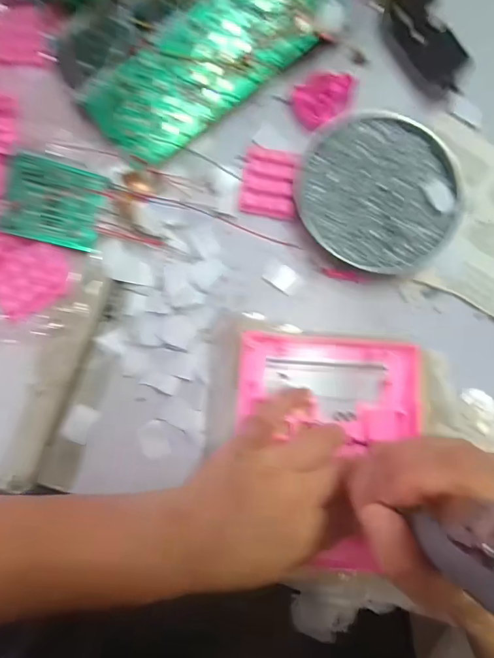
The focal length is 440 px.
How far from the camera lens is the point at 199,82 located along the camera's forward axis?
1.191 feet

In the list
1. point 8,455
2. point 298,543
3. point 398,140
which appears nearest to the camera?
point 298,543

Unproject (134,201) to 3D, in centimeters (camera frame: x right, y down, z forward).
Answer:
(-9.3, -10.5, 36.6)

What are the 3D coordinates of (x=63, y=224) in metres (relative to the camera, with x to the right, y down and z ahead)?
(-0.144, -0.082, 0.349)

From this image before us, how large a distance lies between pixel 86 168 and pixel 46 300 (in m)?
0.11

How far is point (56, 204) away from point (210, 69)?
166 millimetres

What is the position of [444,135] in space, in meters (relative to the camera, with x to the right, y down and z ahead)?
(0.180, -0.177, 0.404)

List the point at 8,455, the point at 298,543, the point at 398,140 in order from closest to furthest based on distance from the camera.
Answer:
the point at 298,543, the point at 8,455, the point at 398,140

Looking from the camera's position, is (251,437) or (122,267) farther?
(122,267)

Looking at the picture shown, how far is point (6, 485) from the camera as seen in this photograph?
33.3 centimetres

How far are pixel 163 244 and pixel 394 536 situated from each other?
27.2cm

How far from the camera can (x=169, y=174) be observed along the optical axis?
0.37 metres

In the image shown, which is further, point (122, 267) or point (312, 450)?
point (122, 267)

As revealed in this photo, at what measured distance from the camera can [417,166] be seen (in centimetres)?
37.2

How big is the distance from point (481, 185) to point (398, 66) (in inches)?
5.11

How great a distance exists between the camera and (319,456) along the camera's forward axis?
27.1 centimetres

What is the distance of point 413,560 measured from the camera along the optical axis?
19.3cm

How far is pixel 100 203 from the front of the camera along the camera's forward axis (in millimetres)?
359

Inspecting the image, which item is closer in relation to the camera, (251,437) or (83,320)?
(251,437)

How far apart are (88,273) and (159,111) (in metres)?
0.14

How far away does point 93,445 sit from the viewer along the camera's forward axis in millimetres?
352

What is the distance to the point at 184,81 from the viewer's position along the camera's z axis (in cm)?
36.1

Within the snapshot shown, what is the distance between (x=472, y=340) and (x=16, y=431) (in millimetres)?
375
